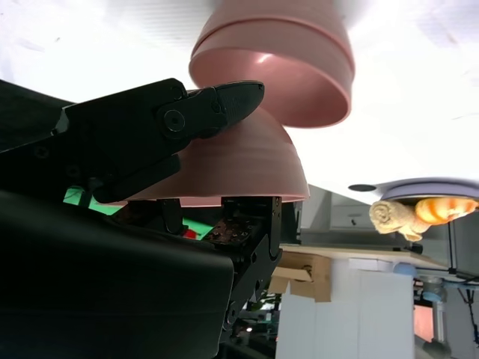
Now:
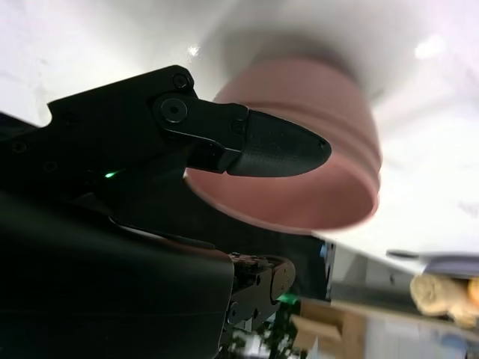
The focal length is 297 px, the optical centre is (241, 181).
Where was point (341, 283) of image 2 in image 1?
[309, 230]
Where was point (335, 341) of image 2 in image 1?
[306, 281]
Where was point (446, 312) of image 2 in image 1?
[398, 231]
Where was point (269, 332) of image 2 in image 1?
hidden
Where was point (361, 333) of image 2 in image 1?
[328, 273]
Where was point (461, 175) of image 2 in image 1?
[409, 101]
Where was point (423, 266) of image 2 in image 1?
[379, 196]
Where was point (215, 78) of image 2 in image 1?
[192, 14]
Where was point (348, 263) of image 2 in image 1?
[314, 211]
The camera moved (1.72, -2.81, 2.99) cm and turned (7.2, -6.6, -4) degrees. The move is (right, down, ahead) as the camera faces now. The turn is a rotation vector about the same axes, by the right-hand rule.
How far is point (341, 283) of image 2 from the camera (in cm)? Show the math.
Match in image 1: (309, 230)
Lens distortion: small
Corrected for the turn = (309, 230) rotated by (-7.2, 6.6, 4) degrees = (344, 278)
Disparity in y = 278 - 283 = -5 px, too small to triangulate
Depth: about 178.2 cm
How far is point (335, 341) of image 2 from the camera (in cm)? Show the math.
Match in image 1: (306, 281)
Lens distortion: small
Corrected for the turn = (306, 281) rotated by (-7.2, 6.6, 4) degrees = (338, 335)
Disparity in y = 335 - 341 = -6 px, too small to triangulate
Depth: about 184.6 cm
